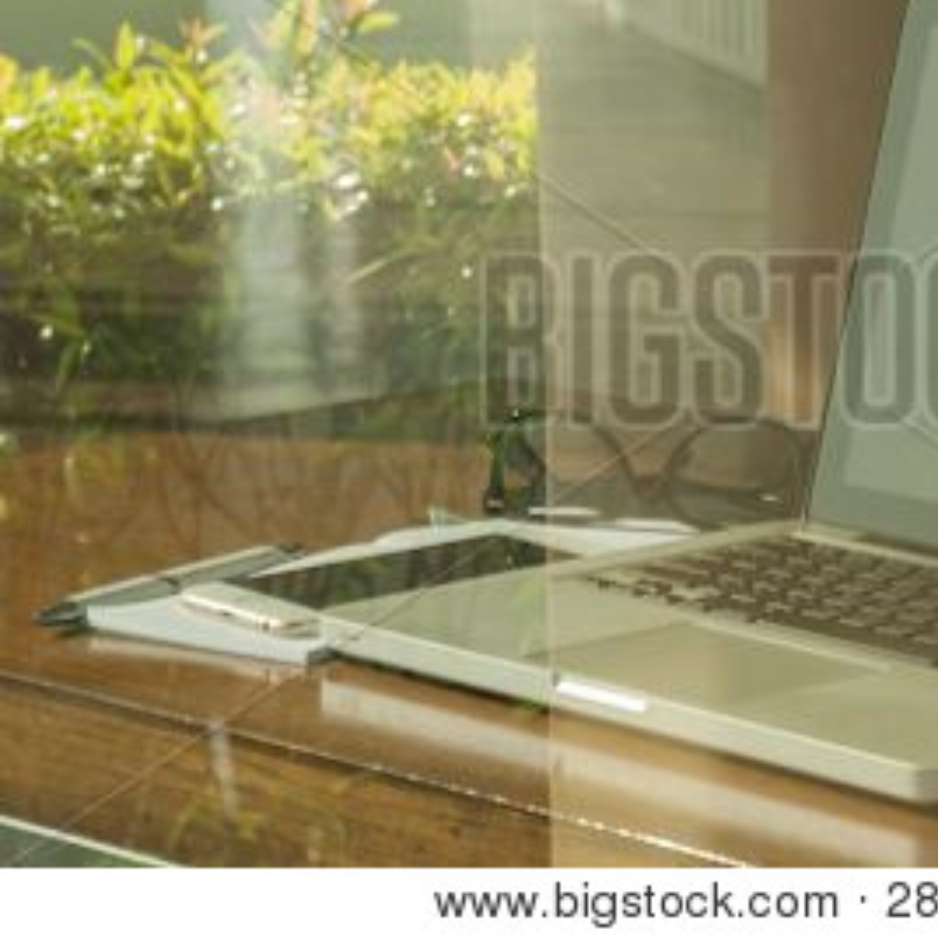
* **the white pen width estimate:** 0.01 m
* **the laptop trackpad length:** 0.12 m
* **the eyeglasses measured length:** 0.12 m
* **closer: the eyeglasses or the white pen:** The eyeglasses
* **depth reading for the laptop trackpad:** 1.51 m
